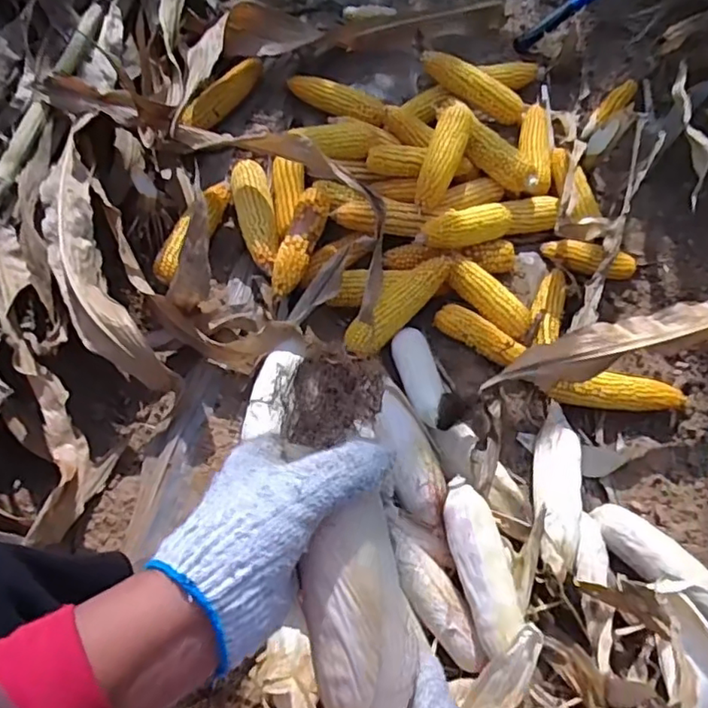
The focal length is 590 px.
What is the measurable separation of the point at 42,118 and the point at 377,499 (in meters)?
0.811

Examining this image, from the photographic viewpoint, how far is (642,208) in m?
1.006

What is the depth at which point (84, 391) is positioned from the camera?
2.630ft

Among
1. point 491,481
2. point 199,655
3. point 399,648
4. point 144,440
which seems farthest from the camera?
point 144,440

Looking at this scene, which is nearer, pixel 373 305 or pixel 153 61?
pixel 373 305

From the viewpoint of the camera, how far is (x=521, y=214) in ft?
3.022

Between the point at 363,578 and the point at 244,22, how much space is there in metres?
1.001

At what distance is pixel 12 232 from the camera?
2.619 feet

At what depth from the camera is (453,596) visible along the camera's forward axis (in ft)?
2.157

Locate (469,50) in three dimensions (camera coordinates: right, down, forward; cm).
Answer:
(21.9, -57.8, 112.9)

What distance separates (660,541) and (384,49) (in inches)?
36.08

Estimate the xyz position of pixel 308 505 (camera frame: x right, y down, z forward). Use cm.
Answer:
(-2.2, 7.1, 27.8)

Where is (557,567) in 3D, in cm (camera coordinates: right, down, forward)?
(23.0, 24.2, 66.9)

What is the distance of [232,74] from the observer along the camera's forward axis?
3.375 feet

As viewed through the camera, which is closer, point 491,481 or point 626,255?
point 491,481

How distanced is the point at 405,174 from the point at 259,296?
1.005ft

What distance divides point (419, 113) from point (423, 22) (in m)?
0.246

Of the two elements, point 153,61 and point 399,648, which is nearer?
point 399,648

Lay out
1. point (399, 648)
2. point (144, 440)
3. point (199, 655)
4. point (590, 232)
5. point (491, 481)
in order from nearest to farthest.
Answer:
point (199, 655) → point (399, 648) → point (491, 481) → point (144, 440) → point (590, 232)

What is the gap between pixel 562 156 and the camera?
3.111 feet

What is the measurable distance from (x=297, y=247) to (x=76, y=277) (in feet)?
0.955

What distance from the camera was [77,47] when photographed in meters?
0.904

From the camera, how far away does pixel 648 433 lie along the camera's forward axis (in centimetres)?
83.6
